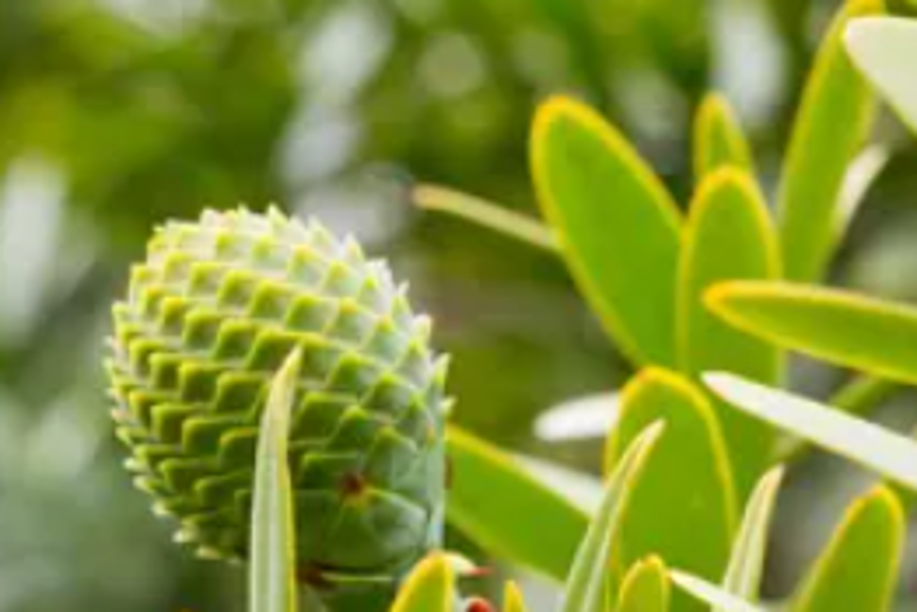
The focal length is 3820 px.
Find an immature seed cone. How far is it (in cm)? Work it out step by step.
Pixel: (337, 414)
Edge pixels: (162, 225), (404, 571)
Apparent size = sqrt((404 - 162)^2 + (571 - 225)^2) = 422 px
Physical size: about 3.1 cm
Distance = focal length * physical size / apparent size = 3820 * 3.1 / 422 = 28.1 cm
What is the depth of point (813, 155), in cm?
33.2
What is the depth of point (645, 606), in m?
0.25
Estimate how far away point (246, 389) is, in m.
0.27
